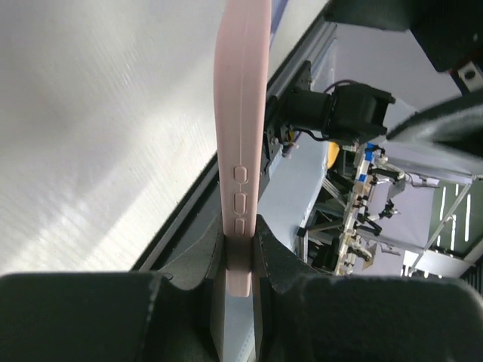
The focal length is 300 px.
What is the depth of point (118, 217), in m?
0.23
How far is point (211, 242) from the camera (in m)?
0.10
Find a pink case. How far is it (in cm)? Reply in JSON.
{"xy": [244, 34], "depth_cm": 6.3}
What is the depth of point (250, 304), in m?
0.62
